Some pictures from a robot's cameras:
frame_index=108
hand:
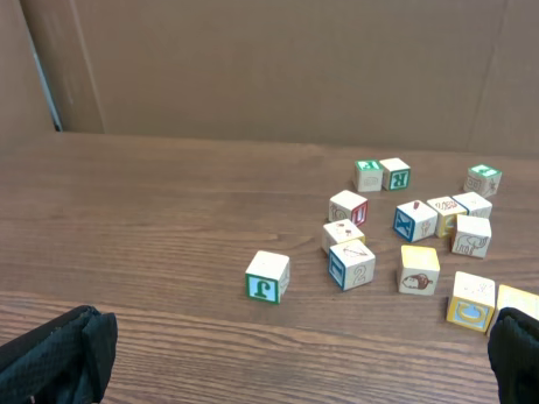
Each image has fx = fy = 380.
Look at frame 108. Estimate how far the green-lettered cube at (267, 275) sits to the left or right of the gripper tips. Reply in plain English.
Estimate: 16 mm to the left.
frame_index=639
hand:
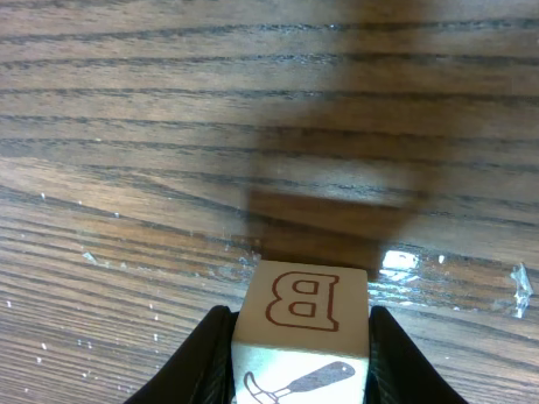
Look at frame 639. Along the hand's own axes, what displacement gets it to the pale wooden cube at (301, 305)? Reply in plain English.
4 mm to the right, 10 mm up and 3 mm back to get there.
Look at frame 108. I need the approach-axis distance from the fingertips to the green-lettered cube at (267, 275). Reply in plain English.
180 mm.
